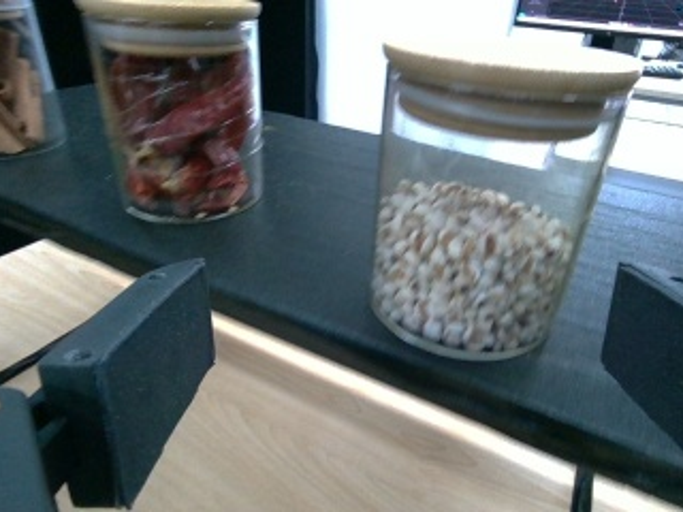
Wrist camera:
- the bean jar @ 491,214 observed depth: 12cm
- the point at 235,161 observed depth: 20cm
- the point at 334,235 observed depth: 19cm
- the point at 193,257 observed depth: 18cm
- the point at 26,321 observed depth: 47cm
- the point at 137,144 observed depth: 19cm
